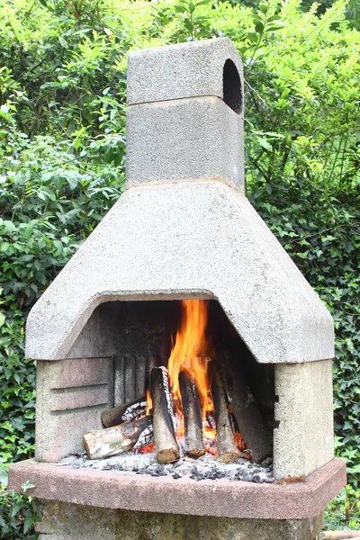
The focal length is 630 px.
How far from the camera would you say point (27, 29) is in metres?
5.89

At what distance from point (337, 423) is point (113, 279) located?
2413 millimetres

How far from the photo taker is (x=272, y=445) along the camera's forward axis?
322cm

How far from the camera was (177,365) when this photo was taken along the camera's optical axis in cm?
379

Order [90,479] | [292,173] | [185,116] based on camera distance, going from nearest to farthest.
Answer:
[90,479] < [185,116] < [292,173]

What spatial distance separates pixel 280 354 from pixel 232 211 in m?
0.79

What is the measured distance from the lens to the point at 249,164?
17.6 feet

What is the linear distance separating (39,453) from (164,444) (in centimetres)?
64

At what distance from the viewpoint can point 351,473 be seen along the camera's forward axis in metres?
4.46

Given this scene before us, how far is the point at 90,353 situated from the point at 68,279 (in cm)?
51

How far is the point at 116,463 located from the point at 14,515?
987mm

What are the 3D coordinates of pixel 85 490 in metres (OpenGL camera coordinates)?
(-0.44, -1.02, -2.92)

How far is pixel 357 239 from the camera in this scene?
4992 millimetres

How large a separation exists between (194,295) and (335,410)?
2.17 meters

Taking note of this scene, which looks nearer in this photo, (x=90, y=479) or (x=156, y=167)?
(x=90, y=479)

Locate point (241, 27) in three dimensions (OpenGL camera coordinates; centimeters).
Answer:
(54, 213, -557)

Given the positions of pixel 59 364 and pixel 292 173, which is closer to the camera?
pixel 59 364

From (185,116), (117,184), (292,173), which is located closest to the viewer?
(185,116)

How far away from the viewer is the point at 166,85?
3535mm

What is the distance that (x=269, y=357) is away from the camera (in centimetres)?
274

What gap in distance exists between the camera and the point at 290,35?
572 cm

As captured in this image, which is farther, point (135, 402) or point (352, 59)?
point (352, 59)

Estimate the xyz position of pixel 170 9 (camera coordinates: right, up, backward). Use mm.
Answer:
(-86, 2373, -5770)
